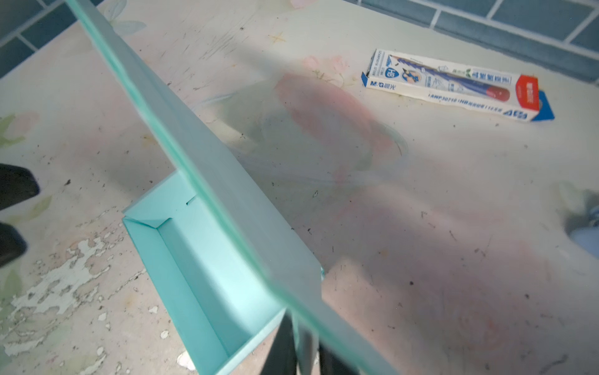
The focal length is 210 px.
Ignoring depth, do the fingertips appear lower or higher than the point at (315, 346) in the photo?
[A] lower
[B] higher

[B]

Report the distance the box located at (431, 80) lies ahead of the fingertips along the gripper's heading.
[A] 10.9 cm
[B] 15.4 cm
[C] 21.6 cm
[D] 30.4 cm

[C]

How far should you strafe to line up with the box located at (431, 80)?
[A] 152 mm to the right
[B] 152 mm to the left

[A]

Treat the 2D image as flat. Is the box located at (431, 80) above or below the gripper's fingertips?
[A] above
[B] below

[A]

